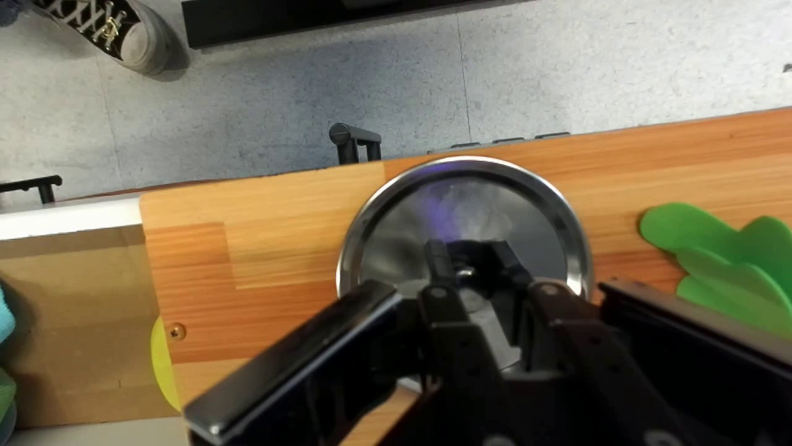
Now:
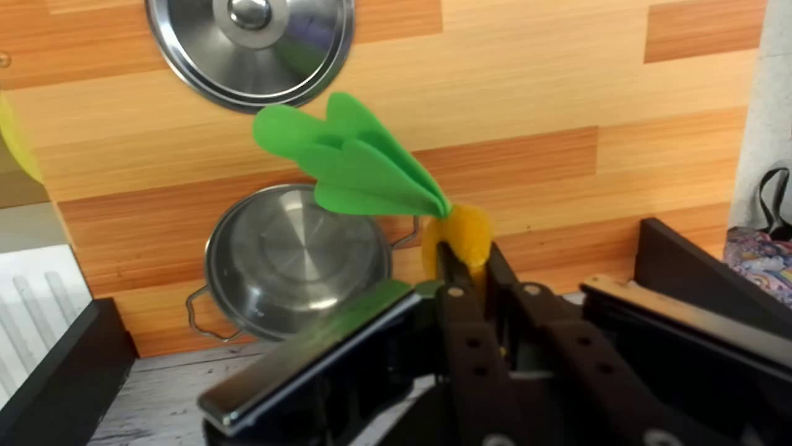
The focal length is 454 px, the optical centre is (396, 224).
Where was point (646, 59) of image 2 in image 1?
out of view
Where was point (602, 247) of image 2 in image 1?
out of view
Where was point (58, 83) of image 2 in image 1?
[225, 363]
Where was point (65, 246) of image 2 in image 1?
out of view
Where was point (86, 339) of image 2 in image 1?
out of view
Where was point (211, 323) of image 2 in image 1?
out of view
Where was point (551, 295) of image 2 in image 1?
on the gripper
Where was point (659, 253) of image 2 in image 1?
out of view
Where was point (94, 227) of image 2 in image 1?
out of view
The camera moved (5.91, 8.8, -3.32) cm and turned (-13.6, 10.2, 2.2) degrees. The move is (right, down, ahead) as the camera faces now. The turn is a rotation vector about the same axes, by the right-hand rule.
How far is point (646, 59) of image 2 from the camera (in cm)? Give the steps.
Match in image 1: out of view, so can't triangulate
Depth ≈ 24.5 cm
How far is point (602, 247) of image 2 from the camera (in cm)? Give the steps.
Match in image 1: out of view, so can't triangulate
Depth ≈ 28.5 cm
